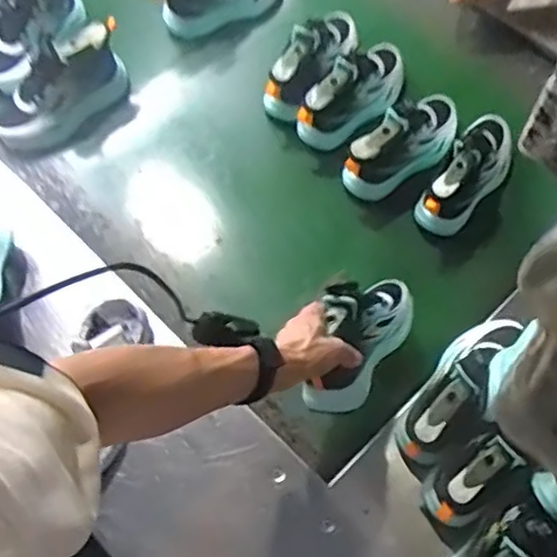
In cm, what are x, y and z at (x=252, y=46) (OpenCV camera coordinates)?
(-3.9, -38.4, 113.7)

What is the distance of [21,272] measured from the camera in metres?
0.936

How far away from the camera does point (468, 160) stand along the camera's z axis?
90.6 centimetres

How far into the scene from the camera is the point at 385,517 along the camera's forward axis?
768mm

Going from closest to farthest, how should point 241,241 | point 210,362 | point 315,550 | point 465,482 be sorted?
point 210,362
point 465,482
point 315,550
point 241,241

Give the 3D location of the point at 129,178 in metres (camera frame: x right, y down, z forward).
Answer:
(-0.234, -0.156, 1.082)

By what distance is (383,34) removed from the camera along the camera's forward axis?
3.983ft

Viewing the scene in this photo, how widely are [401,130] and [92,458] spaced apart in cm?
70.1

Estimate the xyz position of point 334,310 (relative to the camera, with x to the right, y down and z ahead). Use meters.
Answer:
(0.065, 0.038, 0.746)

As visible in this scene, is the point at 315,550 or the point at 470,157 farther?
the point at 470,157

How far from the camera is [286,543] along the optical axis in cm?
76.5

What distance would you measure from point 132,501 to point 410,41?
2.975 feet

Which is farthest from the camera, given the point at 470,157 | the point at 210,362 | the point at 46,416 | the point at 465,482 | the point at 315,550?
the point at 470,157

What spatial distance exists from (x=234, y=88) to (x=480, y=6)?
42.4cm

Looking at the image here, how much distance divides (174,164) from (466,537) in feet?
2.304

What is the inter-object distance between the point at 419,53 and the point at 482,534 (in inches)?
33.81

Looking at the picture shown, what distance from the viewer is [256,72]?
106.6 cm

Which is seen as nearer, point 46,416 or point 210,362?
point 46,416

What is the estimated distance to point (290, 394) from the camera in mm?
859

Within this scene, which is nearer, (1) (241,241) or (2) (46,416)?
(2) (46,416)

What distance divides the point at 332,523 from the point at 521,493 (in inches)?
8.83

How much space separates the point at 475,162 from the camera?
2.966ft

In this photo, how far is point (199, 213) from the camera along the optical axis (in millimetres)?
1094
